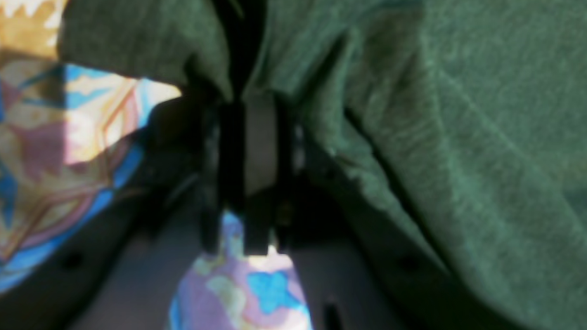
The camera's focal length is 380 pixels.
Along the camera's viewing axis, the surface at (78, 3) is 9.2 cm out.
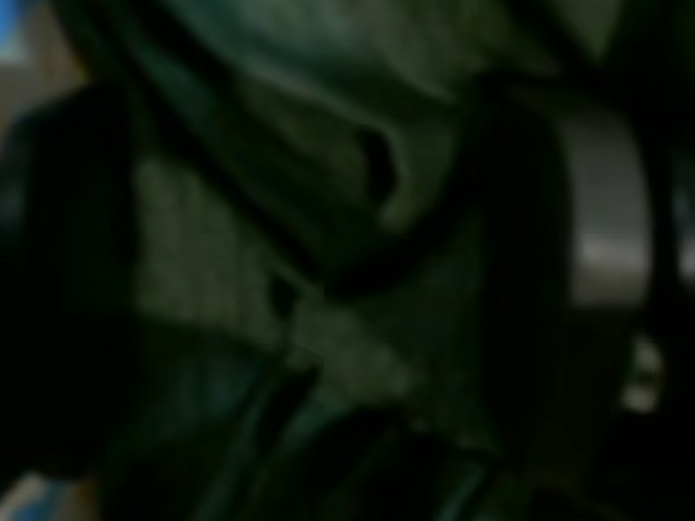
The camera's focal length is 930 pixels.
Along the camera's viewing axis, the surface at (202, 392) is 11.7 cm out.
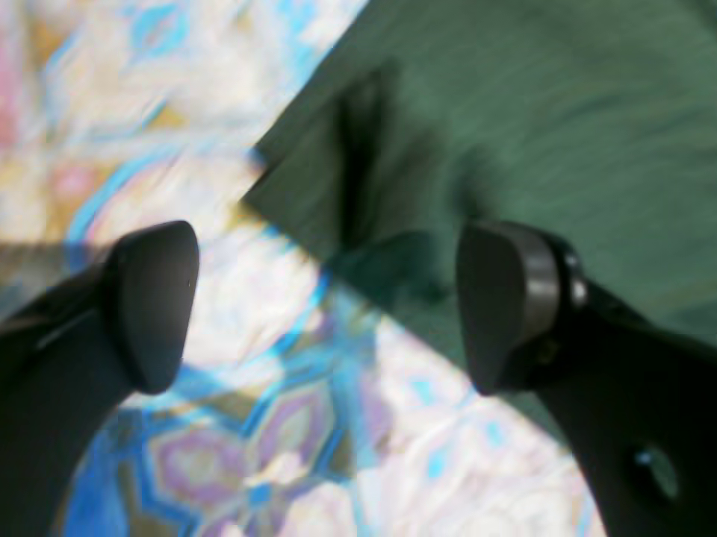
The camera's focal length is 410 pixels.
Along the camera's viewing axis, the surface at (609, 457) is 6.8 cm out.
